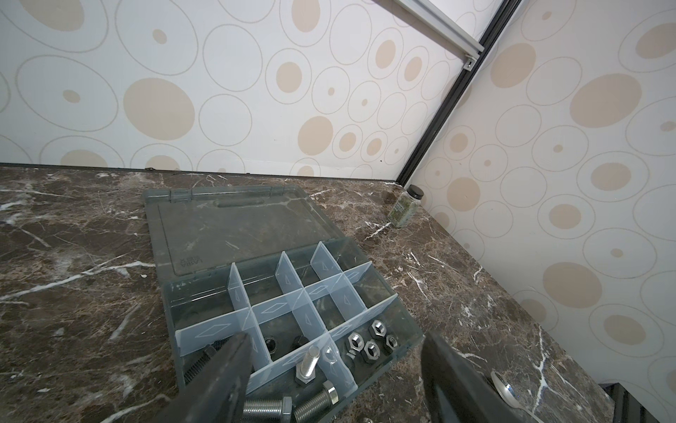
* **claw tip to the grey organizer box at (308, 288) distance:** 9.5 inches
